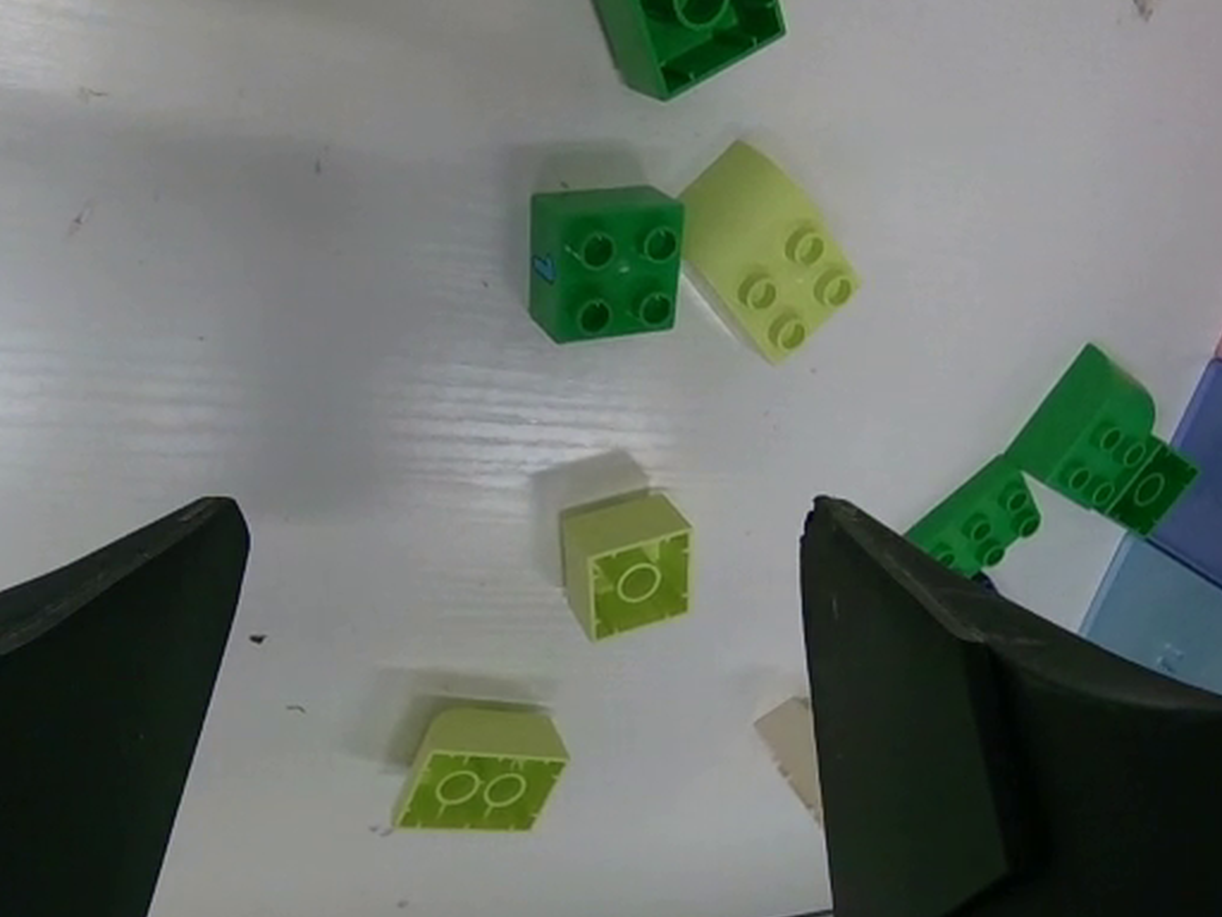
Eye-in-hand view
**How much does the lime brick at column 762, row 251 measure along its longest side? (in inches) Round it. Number only.**
2

**width check, the lime brick at column 762, row 251 vs 0.56 inches: is it wider**
Yes

**distance from camera to the lime brick at column 762, row 251? (in inches) Round it. Number only.**
9

